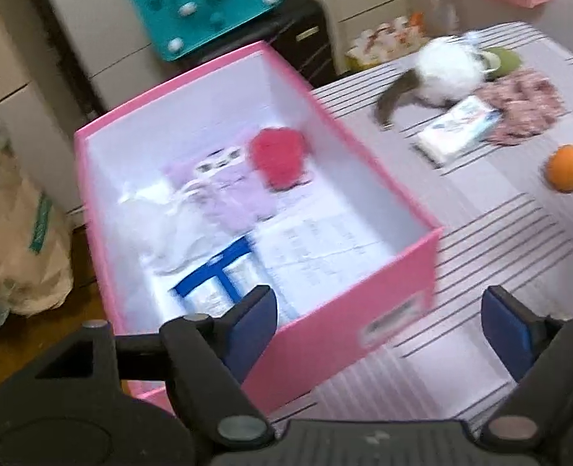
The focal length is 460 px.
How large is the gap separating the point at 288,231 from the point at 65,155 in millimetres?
1063

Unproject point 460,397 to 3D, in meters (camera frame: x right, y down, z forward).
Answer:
(0.119, 0.121, 0.300)

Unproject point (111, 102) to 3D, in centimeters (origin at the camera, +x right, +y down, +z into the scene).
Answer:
(-45.8, -31.6, 108.9)

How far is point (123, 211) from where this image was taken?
16.01 inches

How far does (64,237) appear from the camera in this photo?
1.154 m

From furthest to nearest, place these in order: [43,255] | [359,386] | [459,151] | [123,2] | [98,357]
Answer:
[43,255] → [123,2] → [459,151] → [359,386] → [98,357]

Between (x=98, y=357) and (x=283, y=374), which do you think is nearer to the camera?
(x=98, y=357)

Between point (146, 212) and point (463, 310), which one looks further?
point (146, 212)

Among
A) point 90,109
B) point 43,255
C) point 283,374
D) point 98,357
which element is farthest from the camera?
point 90,109

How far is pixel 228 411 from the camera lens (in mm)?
70

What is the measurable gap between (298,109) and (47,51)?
3.575 feet

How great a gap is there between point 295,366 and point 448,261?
16.4cm

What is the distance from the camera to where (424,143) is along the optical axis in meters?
0.428

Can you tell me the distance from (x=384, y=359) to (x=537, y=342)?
0.248 metres

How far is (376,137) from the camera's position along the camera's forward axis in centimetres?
47.1

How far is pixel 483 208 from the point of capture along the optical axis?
1.273ft

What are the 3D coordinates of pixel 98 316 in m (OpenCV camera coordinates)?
(-0.538, 0.241, 1.224)

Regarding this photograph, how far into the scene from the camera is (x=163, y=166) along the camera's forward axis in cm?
47.6

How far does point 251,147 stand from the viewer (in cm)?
43.7

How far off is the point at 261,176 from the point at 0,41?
0.966 m

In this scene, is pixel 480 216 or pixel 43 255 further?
pixel 43 255

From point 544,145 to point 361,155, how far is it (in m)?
0.231

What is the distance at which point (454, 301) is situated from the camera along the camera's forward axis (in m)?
0.344
